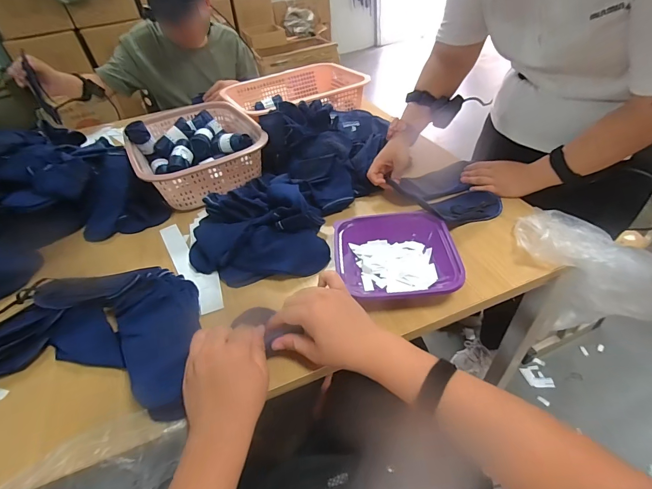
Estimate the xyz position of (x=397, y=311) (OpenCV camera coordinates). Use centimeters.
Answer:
(10.6, 9.9, 50.6)

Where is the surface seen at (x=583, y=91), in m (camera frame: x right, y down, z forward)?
(0.451, -0.267, 0.600)

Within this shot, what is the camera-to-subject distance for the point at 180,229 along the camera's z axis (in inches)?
30.09

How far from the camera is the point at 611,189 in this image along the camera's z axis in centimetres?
63.8

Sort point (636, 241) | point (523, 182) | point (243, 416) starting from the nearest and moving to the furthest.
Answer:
point (243, 416)
point (523, 182)
point (636, 241)

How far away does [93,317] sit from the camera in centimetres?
58.6

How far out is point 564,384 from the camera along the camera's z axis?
119.0cm

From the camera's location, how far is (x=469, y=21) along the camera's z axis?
25.62 inches

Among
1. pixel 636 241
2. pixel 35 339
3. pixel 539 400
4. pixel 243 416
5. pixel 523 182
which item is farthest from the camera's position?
pixel 539 400

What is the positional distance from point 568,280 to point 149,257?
775mm

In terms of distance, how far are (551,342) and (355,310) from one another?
1.152 m

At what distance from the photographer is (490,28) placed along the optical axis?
0.631 meters

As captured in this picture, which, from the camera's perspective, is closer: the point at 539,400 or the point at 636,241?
the point at 636,241

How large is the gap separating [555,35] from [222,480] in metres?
0.758

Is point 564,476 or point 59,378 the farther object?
point 59,378

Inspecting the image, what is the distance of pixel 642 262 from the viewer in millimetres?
525

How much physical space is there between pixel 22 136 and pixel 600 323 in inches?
74.43

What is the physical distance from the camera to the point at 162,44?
1.440m

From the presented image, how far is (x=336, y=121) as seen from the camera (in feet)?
3.133

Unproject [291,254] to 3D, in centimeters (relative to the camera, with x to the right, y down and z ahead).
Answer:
(-5.7, 1.7, 58.2)

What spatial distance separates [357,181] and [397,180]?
87 mm

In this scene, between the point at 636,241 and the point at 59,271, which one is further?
the point at 636,241

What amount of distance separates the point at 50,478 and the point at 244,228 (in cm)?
41.0
